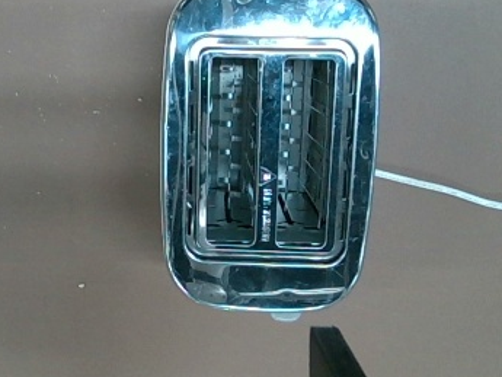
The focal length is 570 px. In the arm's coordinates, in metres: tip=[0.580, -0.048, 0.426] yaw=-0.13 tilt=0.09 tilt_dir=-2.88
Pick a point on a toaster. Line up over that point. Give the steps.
Toaster: pixel (272, 147)
Going straight down, the gripper lands at: (192, 163)
Gap right in the image ≈ 0.058 m
Gap up in the image ≈ 0.012 m
Image right, in the arm's axes = (cos(yaw), sin(yaw)) = (cos(-0.13), sin(-0.13)) = (0.992, -0.130)
Image up, in the arm's axes = (-sin(yaw), cos(yaw)) = (0.130, 0.992)
Move = gap right × image right + gap up × image up = 0.058 × (0.992, -0.130) + 0.012 × (0.130, 0.992) = (0.059, 0.004) m
Goal = tip + move = (0.580, -0.048) + (0.059, 0.004) = (0.639, -0.044) m
Distance to move = √(0.059² + 0.004²) = 0.059 m
Lined up before moving (within 0.02 m)? 0.059 ≥ 0.02, so no
